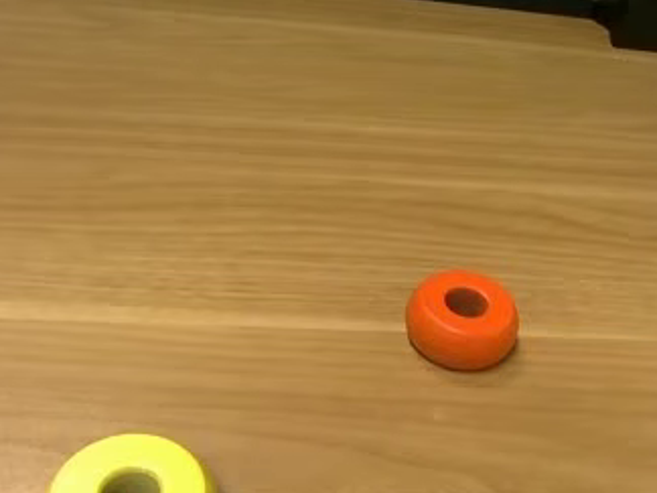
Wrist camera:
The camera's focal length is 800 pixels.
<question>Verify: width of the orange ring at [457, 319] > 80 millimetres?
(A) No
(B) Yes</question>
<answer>(A) No</answer>
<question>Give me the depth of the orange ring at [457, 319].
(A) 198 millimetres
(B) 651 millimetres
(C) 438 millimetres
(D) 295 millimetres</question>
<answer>(D) 295 millimetres</answer>
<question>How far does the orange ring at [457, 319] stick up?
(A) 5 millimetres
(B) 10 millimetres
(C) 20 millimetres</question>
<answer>(C) 20 millimetres</answer>
